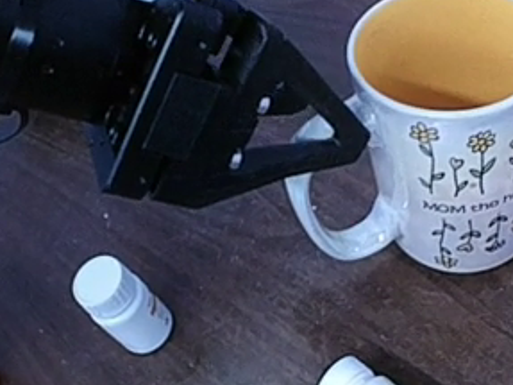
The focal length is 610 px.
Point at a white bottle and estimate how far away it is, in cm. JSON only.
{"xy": [124, 307], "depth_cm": 30.5}
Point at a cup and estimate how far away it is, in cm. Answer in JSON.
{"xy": [449, 59], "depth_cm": 26.8}
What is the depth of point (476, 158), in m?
0.218
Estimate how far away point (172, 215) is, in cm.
39.2
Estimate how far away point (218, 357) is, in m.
0.322
